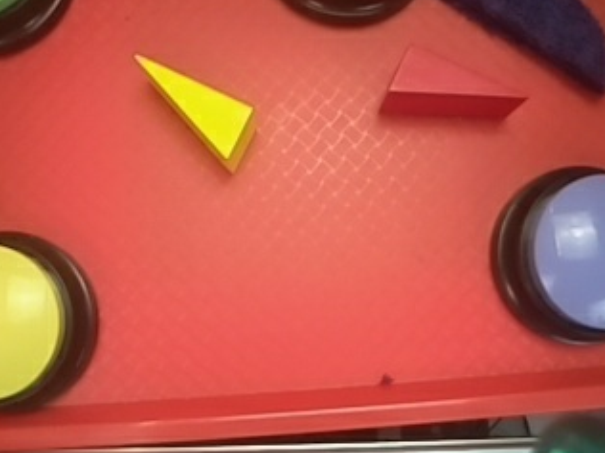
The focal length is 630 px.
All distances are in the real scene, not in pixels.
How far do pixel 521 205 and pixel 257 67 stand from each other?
14.7 cm

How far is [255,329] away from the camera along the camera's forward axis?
11.99 inches

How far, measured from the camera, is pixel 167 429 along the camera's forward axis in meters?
0.29

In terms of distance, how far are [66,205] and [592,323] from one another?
0.841 feet

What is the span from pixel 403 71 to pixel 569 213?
0.327 feet

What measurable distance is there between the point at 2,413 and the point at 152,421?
78 mm

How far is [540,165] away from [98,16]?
0.775 feet

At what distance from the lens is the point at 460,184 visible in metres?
0.32

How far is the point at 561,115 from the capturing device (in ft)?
1.07

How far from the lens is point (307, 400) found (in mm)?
299

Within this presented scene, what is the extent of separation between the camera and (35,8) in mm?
311

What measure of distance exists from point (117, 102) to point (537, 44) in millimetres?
212

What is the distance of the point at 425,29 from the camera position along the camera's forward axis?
0.33m

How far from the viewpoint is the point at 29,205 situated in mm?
309

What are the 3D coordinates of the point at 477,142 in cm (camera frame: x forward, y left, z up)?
(32.4, -8.8, 4.3)

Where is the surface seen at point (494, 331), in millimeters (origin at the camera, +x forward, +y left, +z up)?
(309, -95, -51)

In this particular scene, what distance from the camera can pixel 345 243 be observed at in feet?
1.03

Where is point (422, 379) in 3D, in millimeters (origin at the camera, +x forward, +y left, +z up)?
(306, -59, -75)
